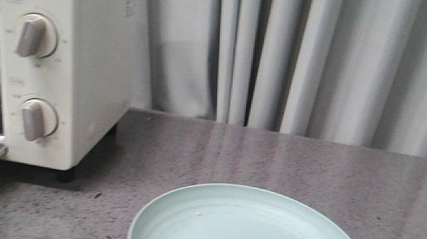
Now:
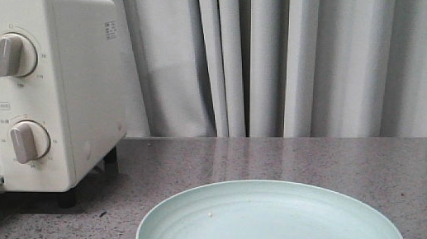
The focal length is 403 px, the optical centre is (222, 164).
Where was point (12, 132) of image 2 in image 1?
[24, 110]
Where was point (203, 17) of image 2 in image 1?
[222, 0]
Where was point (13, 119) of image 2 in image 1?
[25, 96]
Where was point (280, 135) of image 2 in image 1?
[277, 130]
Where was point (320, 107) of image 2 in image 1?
[320, 108]
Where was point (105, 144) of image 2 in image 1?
[108, 123]
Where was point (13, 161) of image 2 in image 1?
[20, 134]
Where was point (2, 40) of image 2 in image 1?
[27, 23]
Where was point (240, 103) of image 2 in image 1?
[244, 92]
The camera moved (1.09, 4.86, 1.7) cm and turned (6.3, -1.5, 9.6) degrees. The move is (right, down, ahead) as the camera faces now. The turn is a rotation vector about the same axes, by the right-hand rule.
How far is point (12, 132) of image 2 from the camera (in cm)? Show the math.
Same point in image 1: (24, 110)
Lens distortion: small
Corrected for the turn = (24, 110) rotated by (-6.3, 1.5, -9.6) degrees = (35, 187)
Disparity in y = 187 − 132 = 55 px
Pixels from centre = 187 − 164 = 23 px
Depth = (focal length × move down − pixels from centre × move ahead) ÷ disparity = (403 × 4.86 − 23 × 1.7) ÷ 55 = (1958.58 − 39.1) ÷ 55 = 1919.48 ÷ 55 = 34.9 cm
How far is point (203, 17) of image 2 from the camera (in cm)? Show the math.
Same point in image 1: (222, 0)
Lens distortion: small
Corrected for the turn = (222, 0) rotated by (-6.3, 1.5, -9.6) degrees = (210, 51)
Disparity in y = 51 − 17 = 34 px
Pixels from centre = 51 − 164 = -113 px
Depth = (focal length × move down − pixels from centre × move ahead) ÷ disparity = (403 × 4.86 − (-113) × 1.7) ÷ 34 = (1958.58 − (-192.1)) ÷ 34 = 2150.68 ÷ 34 = 63.3 cm
